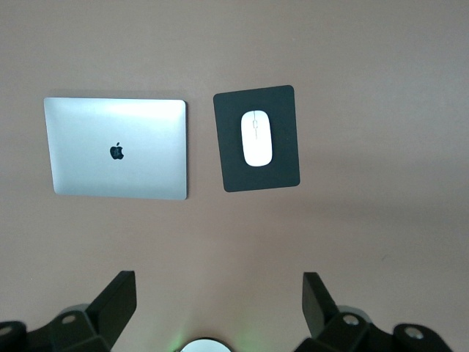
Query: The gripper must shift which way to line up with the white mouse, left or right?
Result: right
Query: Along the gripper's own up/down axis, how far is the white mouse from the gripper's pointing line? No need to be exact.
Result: 11 centimeters up
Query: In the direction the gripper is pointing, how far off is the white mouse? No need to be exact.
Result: 42 centimeters
